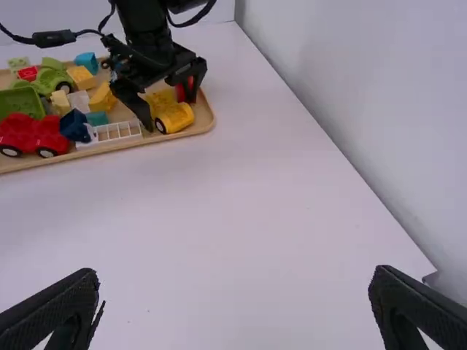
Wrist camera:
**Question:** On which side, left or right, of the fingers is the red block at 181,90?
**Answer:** Left

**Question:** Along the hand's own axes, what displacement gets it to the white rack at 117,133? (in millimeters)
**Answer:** Left: 182 millimeters / down: 56 millimeters / forward: 356 millimeters

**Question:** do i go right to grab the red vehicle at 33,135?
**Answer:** No

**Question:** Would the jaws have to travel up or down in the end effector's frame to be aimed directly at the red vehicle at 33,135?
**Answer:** Down

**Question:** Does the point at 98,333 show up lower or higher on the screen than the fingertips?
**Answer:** Lower

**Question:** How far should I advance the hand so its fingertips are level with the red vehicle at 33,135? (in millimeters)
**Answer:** 315 millimeters

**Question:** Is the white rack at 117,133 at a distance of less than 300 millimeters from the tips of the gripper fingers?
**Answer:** No

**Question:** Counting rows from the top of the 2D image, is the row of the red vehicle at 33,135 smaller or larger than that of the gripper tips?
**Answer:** Smaller

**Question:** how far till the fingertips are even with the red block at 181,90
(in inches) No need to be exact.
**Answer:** 17 inches

